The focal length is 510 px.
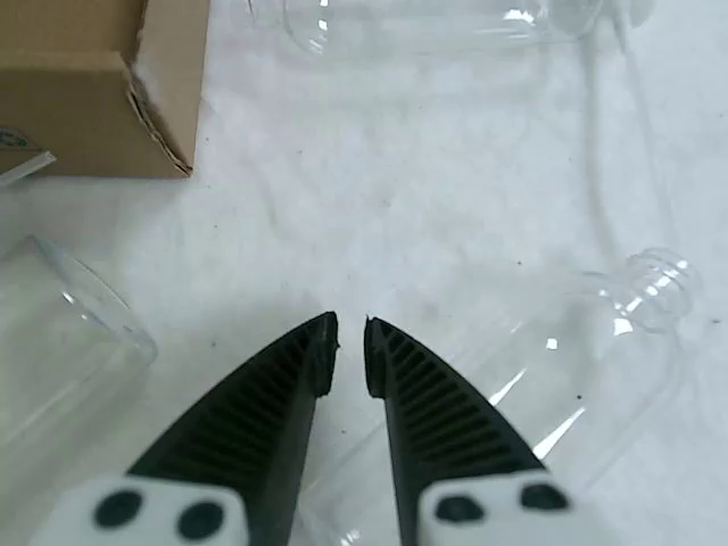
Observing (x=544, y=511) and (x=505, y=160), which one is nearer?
(x=544, y=511)

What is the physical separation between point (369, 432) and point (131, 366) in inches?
3.26

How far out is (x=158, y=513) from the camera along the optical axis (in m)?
0.07

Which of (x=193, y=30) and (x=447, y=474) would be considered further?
(x=193, y=30)

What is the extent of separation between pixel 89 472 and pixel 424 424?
12.3 centimetres

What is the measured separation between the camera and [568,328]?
0.19 metres

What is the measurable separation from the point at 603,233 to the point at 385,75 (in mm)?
113

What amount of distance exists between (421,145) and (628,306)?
0.337 ft

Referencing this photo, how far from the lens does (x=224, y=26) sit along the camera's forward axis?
22.1 cm

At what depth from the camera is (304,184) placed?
0.662ft

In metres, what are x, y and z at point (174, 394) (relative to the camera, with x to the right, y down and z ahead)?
(-0.067, 0.041, 0.173)

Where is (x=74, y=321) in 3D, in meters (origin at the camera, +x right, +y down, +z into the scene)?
(-0.102, 0.016, 0.175)

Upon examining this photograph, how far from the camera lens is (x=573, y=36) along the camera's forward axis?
23.8 cm

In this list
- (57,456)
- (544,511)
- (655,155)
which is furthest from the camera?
(655,155)

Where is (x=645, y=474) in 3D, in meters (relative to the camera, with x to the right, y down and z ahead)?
(0.095, 0.071, 0.180)

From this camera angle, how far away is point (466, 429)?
94mm

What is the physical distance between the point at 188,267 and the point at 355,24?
0.429 feet

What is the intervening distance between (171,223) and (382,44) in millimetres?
119

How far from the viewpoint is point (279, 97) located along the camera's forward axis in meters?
0.21

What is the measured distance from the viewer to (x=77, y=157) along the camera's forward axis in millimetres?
173

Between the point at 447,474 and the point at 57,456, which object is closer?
the point at 447,474

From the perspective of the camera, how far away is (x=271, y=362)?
4.69 inches

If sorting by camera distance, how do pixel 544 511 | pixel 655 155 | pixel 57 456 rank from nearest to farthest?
pixel 544 511 < pixel 57 456 < pixel 655 155
